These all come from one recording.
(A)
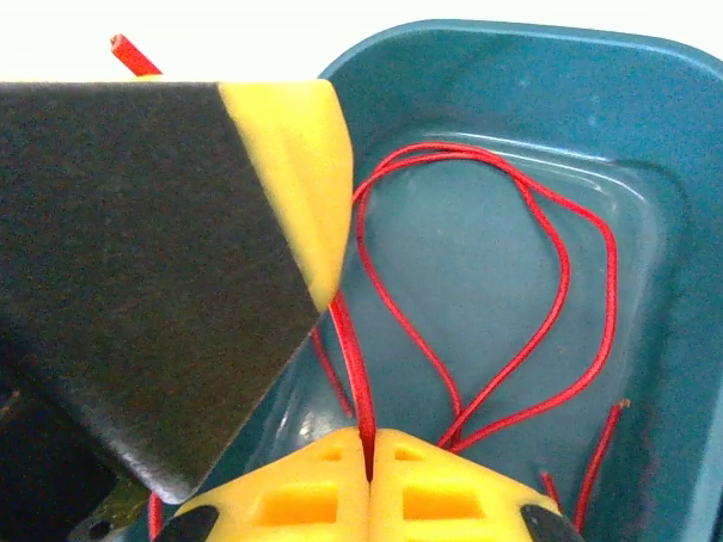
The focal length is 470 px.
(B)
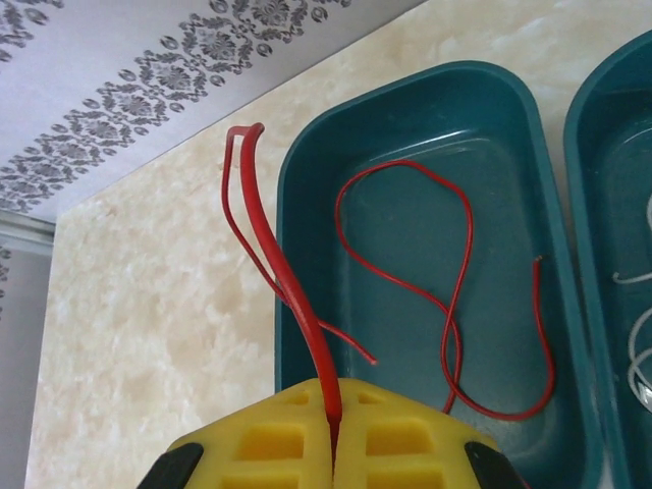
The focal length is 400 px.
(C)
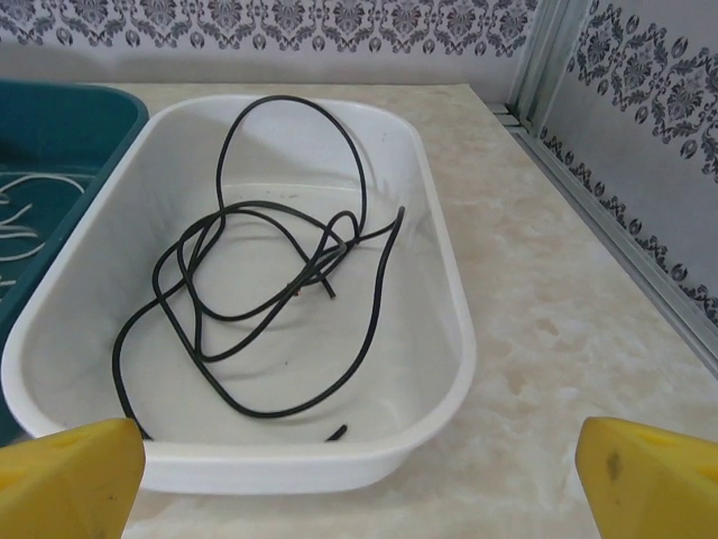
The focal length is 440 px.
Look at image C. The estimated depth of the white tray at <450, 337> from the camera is 0.172 m.
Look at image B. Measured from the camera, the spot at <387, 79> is 0.333 m away.
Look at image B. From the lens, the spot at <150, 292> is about 0.438 m away.
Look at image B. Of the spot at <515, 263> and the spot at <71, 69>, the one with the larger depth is the spot at <71, 69>.
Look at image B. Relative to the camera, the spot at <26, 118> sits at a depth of 0.409 m.
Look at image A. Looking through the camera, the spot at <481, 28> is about 0.178 m away.
